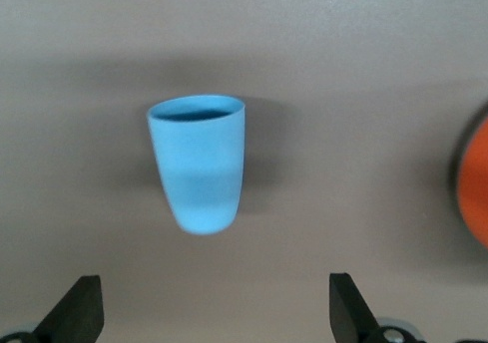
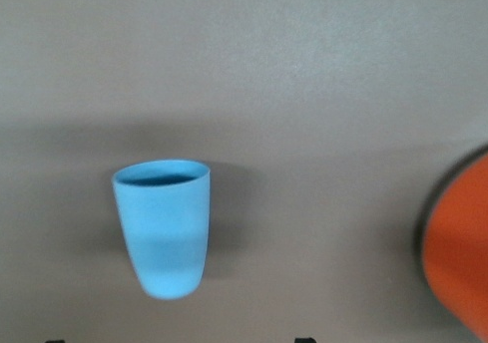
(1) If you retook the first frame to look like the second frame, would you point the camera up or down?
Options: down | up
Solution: up
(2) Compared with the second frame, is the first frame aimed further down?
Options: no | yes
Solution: yes
